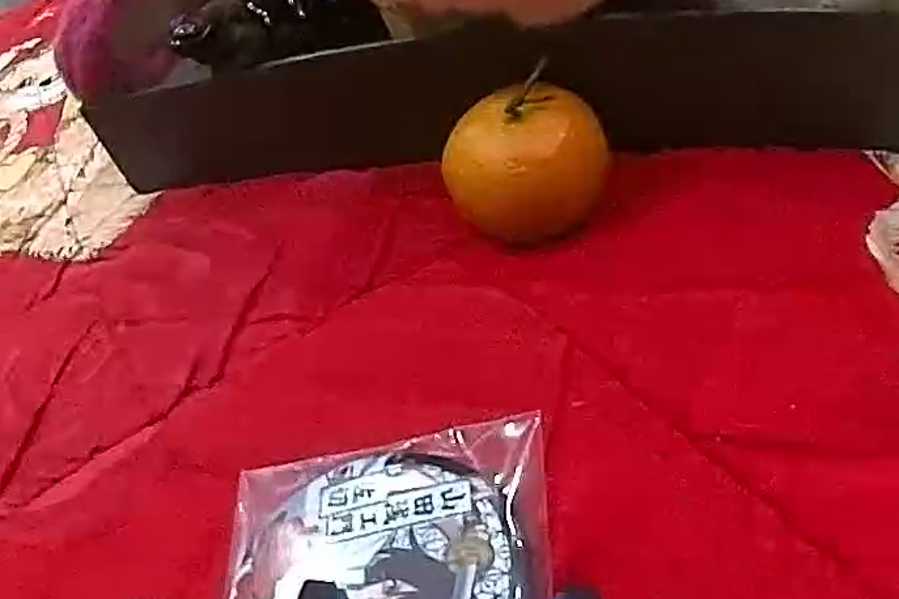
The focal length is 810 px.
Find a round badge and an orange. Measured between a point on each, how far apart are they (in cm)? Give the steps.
Round badge: at (411, 523), depth ≈ 13.7 cm
Orange: at (525, 164), depth ≈ 17.1 cm
Offset across the image ≈ 7.6 cm
Depth offset = 17.1 - 13.7 = 3.4 cm
Total distance = sqrt(offset across the image^2 + depth offset^2) = sqrt(7.6^2 + 3.4^2) = 8.3 cm
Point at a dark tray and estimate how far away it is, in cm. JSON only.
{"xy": [725, 92], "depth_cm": 17.7}
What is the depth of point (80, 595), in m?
0.152
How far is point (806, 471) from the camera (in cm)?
12.8
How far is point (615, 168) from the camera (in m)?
0.195
